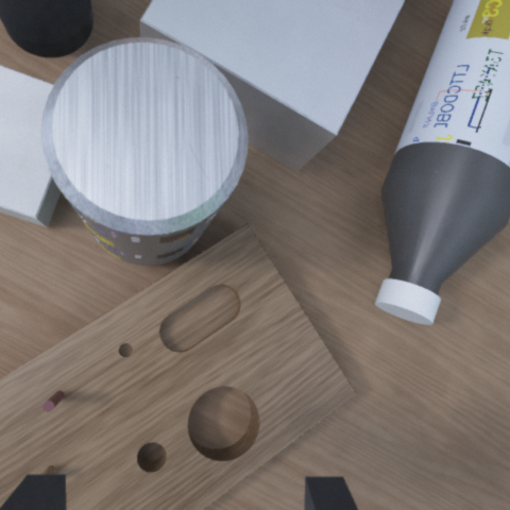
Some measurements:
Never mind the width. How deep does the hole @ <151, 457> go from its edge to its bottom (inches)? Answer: 0.6
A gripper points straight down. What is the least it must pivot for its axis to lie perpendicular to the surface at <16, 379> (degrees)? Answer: 0
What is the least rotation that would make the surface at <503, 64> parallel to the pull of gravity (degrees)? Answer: 72
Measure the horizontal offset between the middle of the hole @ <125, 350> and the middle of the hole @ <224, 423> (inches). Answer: 2.4
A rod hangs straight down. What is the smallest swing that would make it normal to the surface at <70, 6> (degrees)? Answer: 90
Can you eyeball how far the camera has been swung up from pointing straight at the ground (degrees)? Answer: 14
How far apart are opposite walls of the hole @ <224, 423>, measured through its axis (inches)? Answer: 1.4
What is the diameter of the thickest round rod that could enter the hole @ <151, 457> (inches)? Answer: 0.6
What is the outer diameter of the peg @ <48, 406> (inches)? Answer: 0.2
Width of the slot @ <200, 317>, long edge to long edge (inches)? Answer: 0.8
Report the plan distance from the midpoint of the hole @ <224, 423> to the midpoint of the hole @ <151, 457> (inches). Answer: 1.5
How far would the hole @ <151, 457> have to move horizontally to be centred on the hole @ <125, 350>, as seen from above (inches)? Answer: 2.1
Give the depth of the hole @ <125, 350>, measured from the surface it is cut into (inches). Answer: 0.2
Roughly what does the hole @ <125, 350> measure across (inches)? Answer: 0.3
